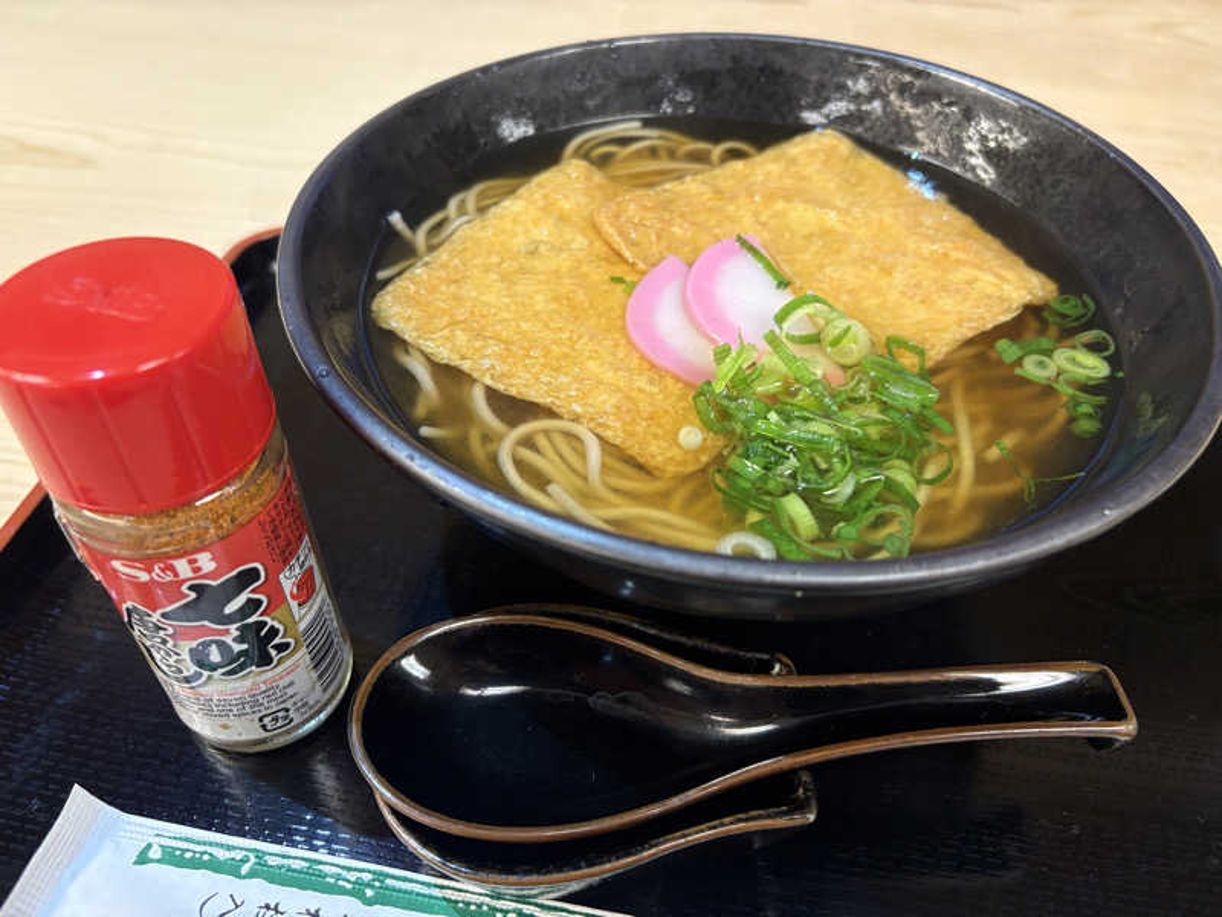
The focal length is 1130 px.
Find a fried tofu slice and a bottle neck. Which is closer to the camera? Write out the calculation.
Fried tofu slice: at (837, 240), depth ≈ 30.8 cm
Bottle neck: at (188, 515), depth ≈ 18.8 cm
Compare the depths: 18.8 < 30.8
Closer to the camera: bottle neck
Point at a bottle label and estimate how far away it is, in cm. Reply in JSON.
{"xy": [235, 625], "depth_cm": 20.2}
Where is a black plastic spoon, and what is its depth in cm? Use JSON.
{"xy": [656, 720], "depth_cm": 22.6}
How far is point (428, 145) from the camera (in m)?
0.311
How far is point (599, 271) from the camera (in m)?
0.297
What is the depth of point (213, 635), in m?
0.201
